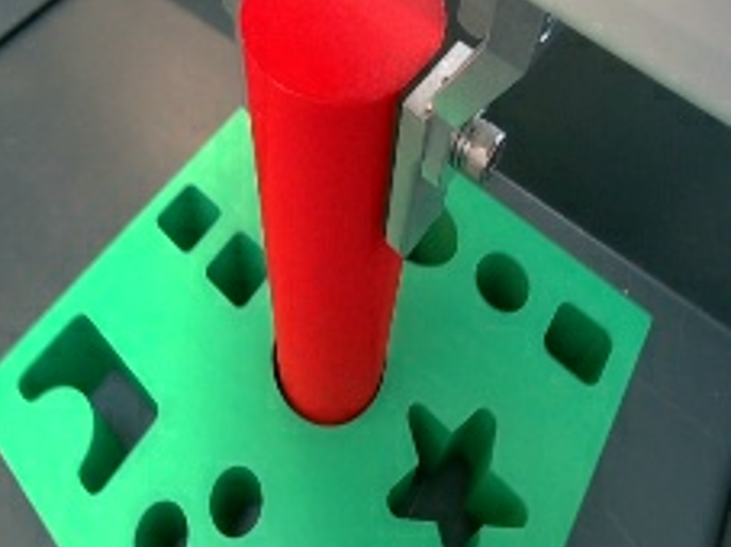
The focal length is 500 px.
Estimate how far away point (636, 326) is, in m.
0.239
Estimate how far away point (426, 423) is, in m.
0.230
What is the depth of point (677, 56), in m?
0.066
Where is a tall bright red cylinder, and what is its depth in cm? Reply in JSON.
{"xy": [333, 30], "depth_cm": 11.7}
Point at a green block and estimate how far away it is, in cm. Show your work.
Location: (239, 500)
Endpoints: (44, 320), (568, 527)
Apparent span = sqrt((568 - 44)**2 + (527 - 320)**2) = 563 px
True span ~ 24.6 cm
Depth = focal length * true span / apparent span = 500 * 24.6 / 563 = 21.8 cm
